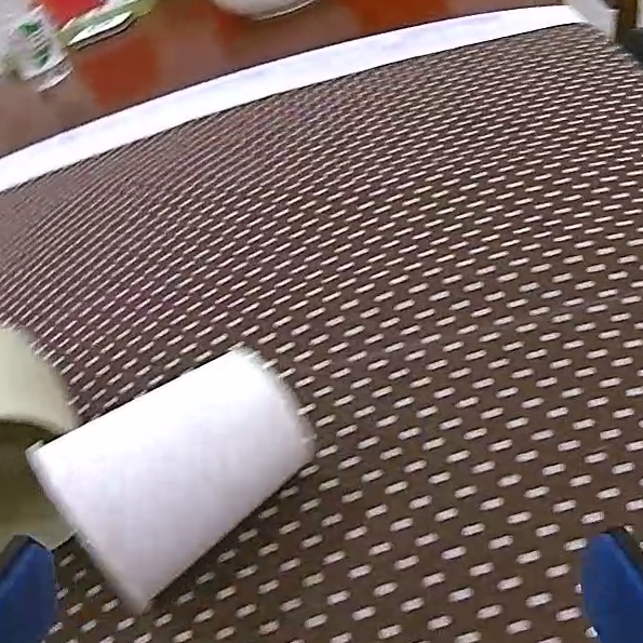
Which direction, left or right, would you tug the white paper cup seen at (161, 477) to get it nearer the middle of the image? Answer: Right
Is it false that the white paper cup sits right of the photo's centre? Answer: Yes
